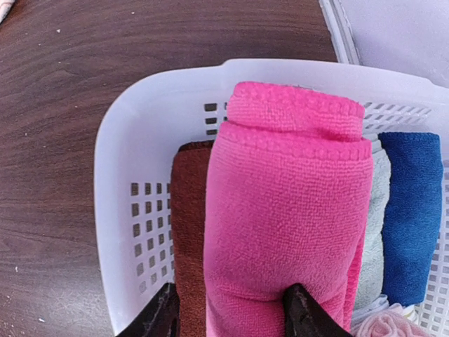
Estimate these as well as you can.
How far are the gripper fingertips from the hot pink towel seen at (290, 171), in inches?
2.3 in.
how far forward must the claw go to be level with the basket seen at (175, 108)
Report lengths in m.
0.051 m.
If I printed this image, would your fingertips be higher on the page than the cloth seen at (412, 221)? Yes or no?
No.
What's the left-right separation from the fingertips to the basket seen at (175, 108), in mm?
Left by 27 mm.
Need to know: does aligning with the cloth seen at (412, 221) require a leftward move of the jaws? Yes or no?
No.
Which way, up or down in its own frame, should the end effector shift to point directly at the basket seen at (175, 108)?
Up.
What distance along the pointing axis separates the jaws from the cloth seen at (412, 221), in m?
0.046 m.
